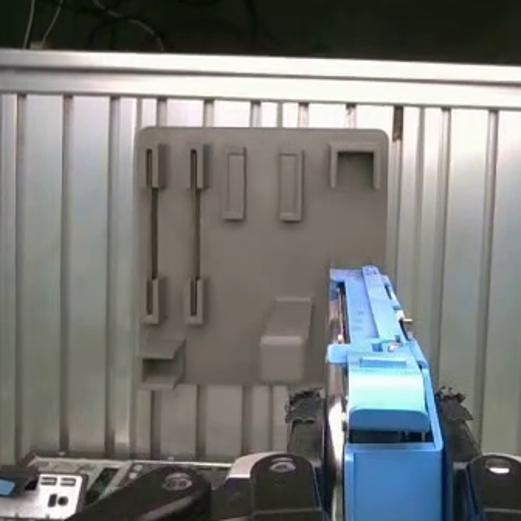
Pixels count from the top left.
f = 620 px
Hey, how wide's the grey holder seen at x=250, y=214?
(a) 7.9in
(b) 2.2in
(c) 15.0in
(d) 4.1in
a

